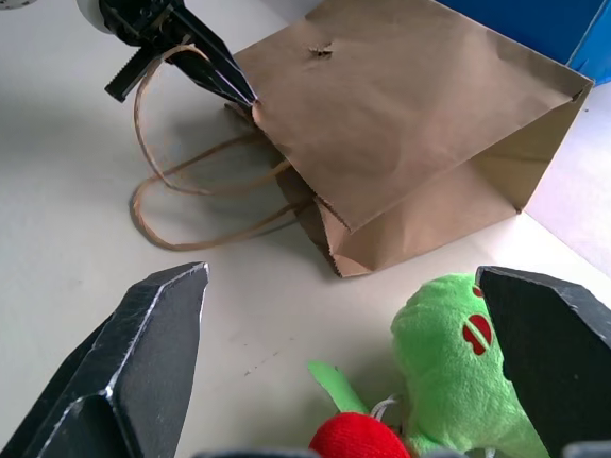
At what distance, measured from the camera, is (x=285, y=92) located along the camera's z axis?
287 mm

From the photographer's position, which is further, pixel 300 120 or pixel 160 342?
pixel 300 120

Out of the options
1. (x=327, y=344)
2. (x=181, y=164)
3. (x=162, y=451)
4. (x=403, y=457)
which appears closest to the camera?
(x=162, y=451)

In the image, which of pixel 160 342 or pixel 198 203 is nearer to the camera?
pixel 160 342

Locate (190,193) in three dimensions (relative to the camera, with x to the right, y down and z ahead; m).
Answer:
(-0.078, -0.024, 0.288)

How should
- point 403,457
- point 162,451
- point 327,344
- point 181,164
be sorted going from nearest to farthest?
point 162,451 → point 403,457 → point 327,344 → point 181,164

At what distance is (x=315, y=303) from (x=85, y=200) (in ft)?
0.553

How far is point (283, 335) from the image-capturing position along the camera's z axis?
22.0cm

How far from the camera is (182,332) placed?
8.3cm

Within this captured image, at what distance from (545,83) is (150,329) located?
0.791 feet

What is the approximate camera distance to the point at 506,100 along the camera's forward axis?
22.4 cm

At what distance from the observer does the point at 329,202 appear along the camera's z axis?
22.6cm

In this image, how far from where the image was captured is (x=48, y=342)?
8.45 inches

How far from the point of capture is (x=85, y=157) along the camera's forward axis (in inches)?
11.97

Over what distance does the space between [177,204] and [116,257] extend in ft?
0.174

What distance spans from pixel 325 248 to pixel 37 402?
207mm

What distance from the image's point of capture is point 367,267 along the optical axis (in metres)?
0.246

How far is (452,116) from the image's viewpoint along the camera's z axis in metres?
0.225

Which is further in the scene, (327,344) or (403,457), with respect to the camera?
(327,344)

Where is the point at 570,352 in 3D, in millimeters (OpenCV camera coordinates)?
(45, 21, 70)

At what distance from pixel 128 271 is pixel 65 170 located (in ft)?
0.348

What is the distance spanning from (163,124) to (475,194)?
0.790 ft

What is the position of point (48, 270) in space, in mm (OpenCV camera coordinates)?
(-149, 24, 243)
